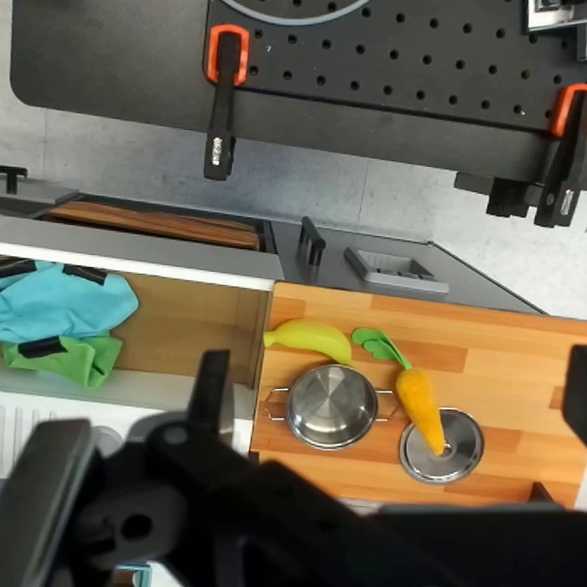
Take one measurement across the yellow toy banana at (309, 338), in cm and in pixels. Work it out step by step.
Physical span ~ 8.9 cm
Opposite edges: (271, 330), (351, 347)
Span in the image = sqrt((351 - 271)**2 + (347 - 330)**2) = 82 px
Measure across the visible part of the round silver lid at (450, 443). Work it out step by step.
Physical span ~ 10.0 cm
Opposite edges: (404, 468), (480, 428)
Span in the image = sqrt((480 - 404)**2 + (468 - 428)**2) = 86 px
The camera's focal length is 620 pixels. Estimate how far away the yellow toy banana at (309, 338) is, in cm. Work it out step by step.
Depth = focal length * physical span / span in the image = 620 * 8.9 / 82 = 67.3 cm
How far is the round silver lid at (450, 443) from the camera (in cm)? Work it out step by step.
Depth = focal length * physical span / span in the image = 620 * 10.0 / 86 = 72.1 cm
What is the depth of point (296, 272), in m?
0.730
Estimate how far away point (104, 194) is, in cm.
120.9
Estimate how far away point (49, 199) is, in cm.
98.4
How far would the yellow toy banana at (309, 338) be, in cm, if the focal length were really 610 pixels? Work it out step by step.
Depth = focal length * physical span / span in the image = 610 * 8.9 / 82 = 66.2 cm
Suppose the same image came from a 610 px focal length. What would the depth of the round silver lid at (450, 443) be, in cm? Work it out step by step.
Depth = focal length * physical span / span in the image = 610 * 10.0 / 86 = 70.9 cm
